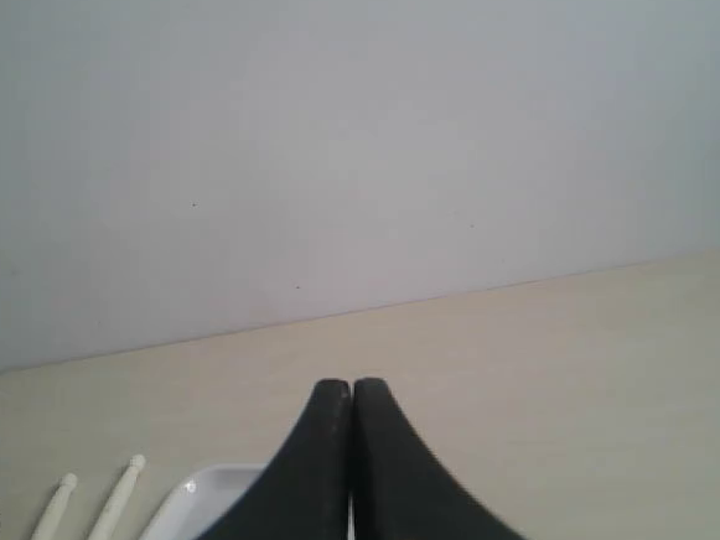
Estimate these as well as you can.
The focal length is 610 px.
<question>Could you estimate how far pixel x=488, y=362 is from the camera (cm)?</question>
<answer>55.7</answer>
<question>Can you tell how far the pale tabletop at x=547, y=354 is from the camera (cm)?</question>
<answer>55.2</answer>
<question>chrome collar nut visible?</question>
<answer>No.</answer>
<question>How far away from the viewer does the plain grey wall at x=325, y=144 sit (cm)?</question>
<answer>63.3</answer>
